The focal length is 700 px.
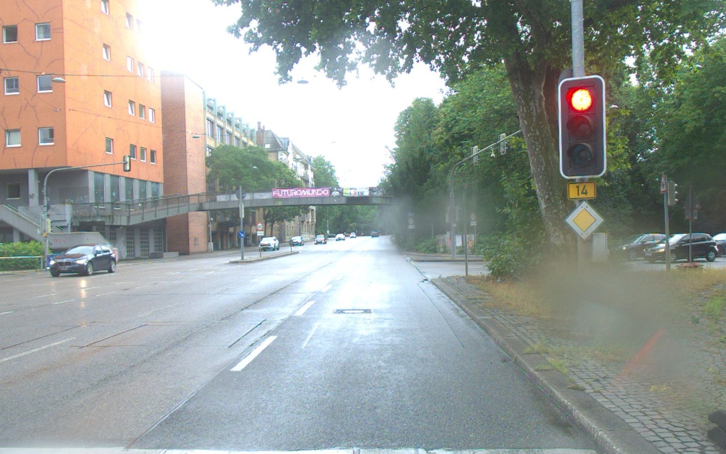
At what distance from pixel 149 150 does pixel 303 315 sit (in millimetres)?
60038

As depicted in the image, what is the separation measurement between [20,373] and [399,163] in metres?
63.2

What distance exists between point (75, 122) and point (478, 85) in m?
32.5

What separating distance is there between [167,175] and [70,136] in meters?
22.0

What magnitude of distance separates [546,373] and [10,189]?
62.2 metres

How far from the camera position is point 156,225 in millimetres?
70765

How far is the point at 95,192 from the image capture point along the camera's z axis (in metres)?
59.9

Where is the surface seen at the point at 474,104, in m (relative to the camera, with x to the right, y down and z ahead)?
(9.41, -9.90, 59.10)

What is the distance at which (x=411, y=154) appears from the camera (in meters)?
64.4

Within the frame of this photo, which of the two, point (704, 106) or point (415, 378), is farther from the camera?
point (704, 106)

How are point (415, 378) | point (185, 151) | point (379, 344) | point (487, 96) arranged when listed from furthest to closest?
point (185, 151)
point (487, 96)
point (379, 344)
point (415, 378)

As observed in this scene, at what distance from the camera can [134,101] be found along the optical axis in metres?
67.2

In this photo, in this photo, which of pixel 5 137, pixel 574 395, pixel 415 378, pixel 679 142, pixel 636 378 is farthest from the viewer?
pixel 679 142

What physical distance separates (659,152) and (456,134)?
1883cm

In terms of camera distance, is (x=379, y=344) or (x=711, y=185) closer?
(x=379, y=344)

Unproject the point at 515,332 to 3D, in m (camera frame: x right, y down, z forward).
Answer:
(2.23, 1.47, 10.17)

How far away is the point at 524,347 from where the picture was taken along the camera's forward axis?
9.01m

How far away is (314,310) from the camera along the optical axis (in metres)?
14.7

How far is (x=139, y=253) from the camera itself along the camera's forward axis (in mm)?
67152

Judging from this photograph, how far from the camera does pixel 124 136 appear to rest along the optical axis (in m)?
65.0

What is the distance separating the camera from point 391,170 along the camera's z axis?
234ft

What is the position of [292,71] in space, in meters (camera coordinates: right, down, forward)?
(-1.81, -3.79, 18.08)
